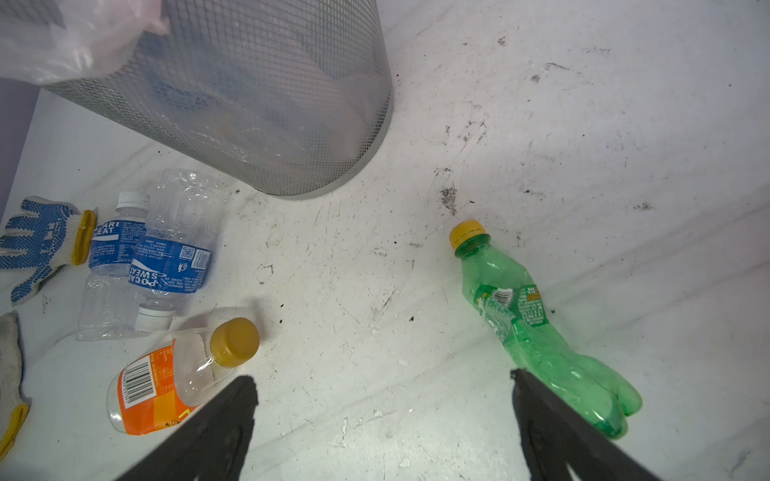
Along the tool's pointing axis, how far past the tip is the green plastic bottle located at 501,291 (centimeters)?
8.9
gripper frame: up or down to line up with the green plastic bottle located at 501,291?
down
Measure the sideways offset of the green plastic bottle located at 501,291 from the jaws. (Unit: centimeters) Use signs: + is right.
+8.7
